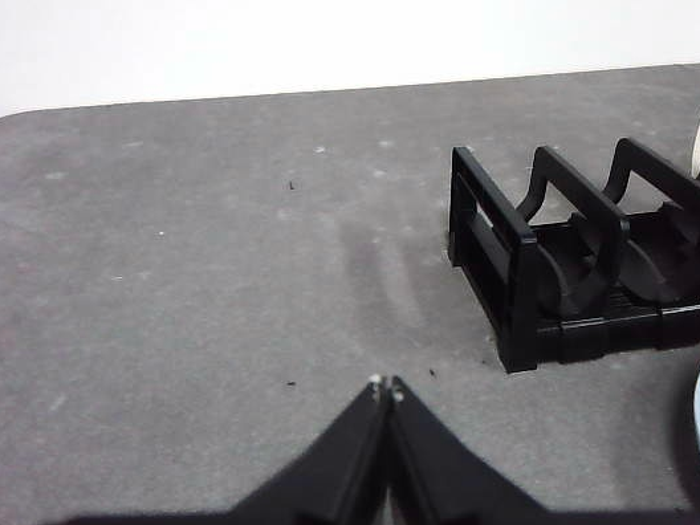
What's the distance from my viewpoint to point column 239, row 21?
714 millimetres
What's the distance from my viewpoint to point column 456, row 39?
747 millimetres
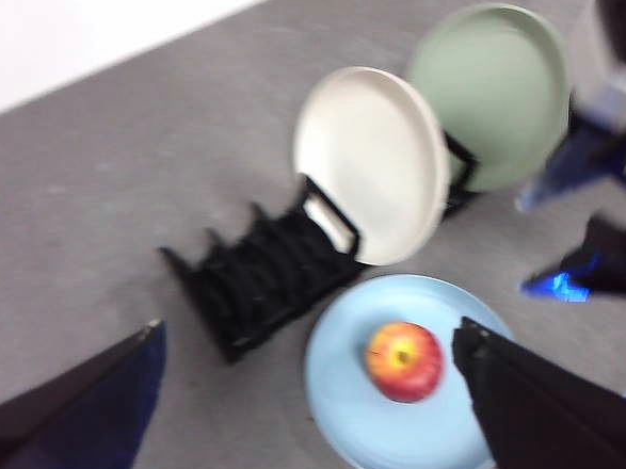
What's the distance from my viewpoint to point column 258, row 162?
650 millimetres
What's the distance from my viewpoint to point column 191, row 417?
476 millimetres
